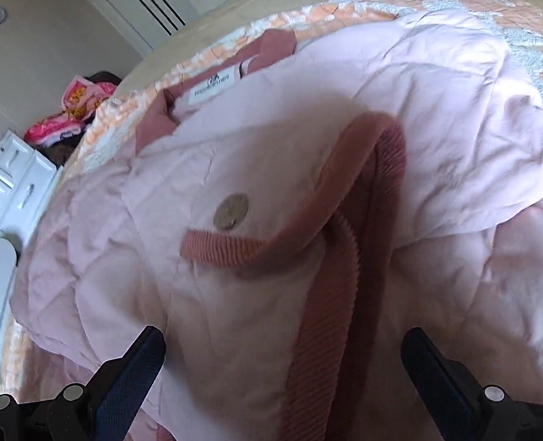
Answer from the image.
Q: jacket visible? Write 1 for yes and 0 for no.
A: 1
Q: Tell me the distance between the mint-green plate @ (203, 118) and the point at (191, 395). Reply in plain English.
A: I can't see the mint-green plate here.
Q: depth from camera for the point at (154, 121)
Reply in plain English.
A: Depth: 33.8 cm.
